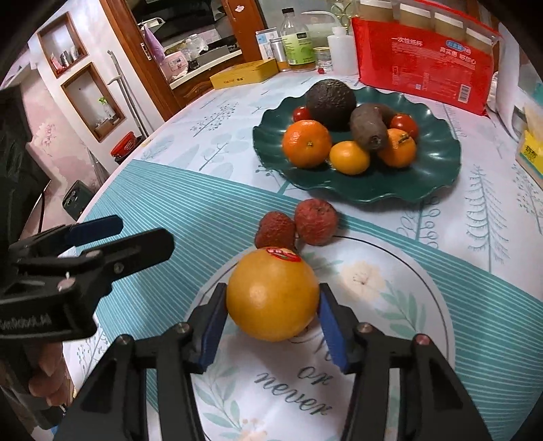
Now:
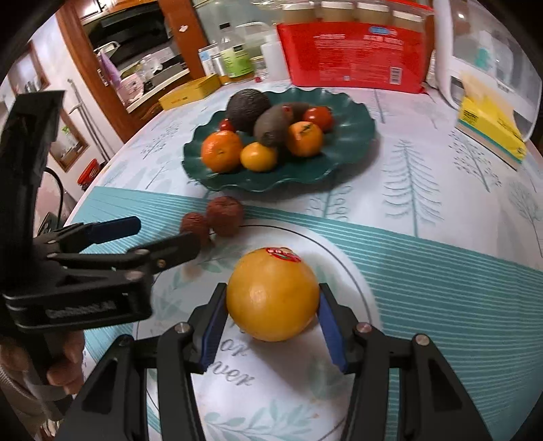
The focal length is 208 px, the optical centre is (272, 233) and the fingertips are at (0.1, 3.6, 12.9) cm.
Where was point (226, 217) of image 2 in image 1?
[322, 225]
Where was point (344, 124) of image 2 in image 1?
[425, 138]
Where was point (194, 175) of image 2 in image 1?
[273, 166]
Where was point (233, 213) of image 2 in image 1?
[330, 221]
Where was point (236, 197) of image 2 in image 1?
[327, 201]
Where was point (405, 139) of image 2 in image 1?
[478, 166]
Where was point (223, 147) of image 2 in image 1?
[312, 139]
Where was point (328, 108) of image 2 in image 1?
[410, 117]
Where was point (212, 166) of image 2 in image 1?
[296, 158]
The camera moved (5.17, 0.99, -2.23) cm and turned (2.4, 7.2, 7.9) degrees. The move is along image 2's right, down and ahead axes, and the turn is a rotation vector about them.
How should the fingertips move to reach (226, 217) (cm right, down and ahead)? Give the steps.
Match in image 1: (322, 225)
Lens distortion: small
With the camera's turn undone = (322, 225) rotated by (-2.4, -7.2, -7.9) degrees = (294, 229)
Disparity in x = 294 - 226 = 68 px
Pixels from centre = 294 - 272 = 22 px
Depth = (focal length * move right - pixels from centre * move ahead) / disparity = (208 * 5.17 - 22 * (-2.23)) / 68 = (1075.36 - (-49.06)) / 68 = 1124.42 / 68 = 16.5 cm
Right of the camera = (x - centre x) * depth / focal length = (226 - 272) * 16.5 / 208 = -3.6 cm
Down from the camera = (y - centre y) * depth / focal length = (217 - 233) * 16.5 / 208 = -1.3 cm
From the fingertips = (right, down, depth) - fingertips = (-3.6, -1.3, 16.5) - (0.1, 3.6, 12.9) = (-3.7, -4.9, 3.6) cm
Between the fingers? no
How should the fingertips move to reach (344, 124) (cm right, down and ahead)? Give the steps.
Match in image 1: (425, 138)
Lens distortion: too large to triangulate
Estimated depth ≈ 22.1 cm
Right of the camera ≈ 8.9 cm
Down from the camera ≈ -13.5 cm
From the fingertips = (right, down, depth) - fingertips = (8.9, -13.5, 22.1) - (0.1, 3.6, 12.9) = (8.8, -17.1, 9.2) cm
Between the fingers? no
